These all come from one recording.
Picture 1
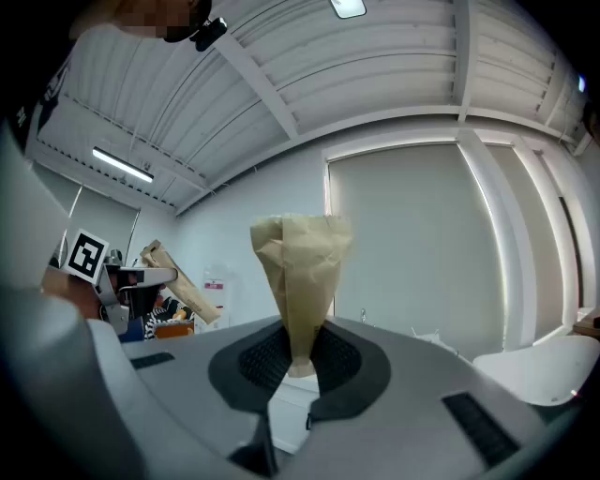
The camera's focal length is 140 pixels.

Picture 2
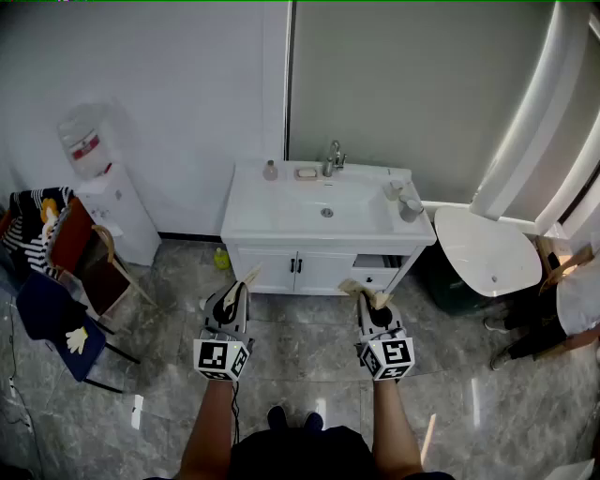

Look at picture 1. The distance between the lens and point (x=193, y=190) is 2.66 m.
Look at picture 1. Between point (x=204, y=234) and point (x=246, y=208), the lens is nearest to point (x=246, y=208).
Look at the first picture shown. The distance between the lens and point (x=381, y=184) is 1.26 m.
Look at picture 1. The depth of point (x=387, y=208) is 1.18 m.
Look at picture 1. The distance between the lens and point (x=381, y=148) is 1.33 m.
